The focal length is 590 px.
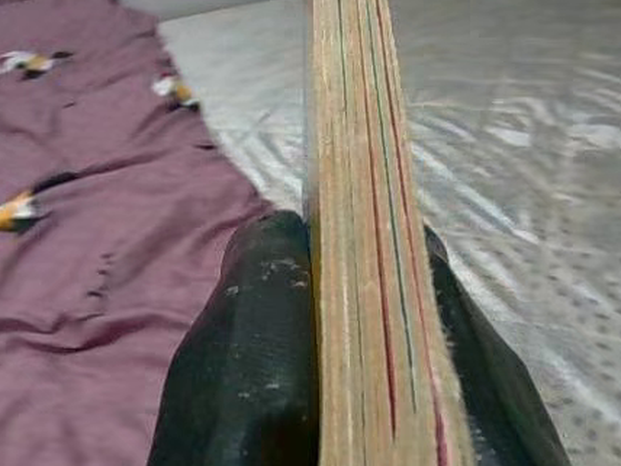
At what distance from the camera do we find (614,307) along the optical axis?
442 millimetres

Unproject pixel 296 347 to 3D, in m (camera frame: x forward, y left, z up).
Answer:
(0.064, 0.002, -0.012)

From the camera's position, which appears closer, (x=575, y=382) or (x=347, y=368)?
(x=347, y=368)

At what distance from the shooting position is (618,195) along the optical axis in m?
0.559

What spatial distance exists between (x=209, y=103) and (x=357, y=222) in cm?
79.3

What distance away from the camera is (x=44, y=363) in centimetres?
41.3

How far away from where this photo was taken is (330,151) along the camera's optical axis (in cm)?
8.2

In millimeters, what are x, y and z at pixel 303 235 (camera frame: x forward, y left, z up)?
(83, 1, 0)

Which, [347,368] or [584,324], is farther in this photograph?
[584,324]

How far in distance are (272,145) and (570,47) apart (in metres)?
0.505

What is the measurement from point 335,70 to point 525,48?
2.957ft

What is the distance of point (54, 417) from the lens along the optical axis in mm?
373

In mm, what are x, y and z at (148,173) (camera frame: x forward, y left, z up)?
(611, 171, 63)

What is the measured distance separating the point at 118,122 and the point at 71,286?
325 mm

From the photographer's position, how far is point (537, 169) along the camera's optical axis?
0.610 m

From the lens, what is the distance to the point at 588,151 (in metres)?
0.630

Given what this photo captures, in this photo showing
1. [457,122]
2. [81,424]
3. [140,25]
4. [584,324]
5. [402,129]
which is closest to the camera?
[402,129]

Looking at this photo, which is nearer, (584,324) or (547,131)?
(584,324)

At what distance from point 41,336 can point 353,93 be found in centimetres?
40.8

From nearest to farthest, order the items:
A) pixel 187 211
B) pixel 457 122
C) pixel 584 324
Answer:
pixel 584 324
pixel 187 211
pixel 457 122

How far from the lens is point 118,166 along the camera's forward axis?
2.095 feet

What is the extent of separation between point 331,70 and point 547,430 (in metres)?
0.060

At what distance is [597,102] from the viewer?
0.727 meters
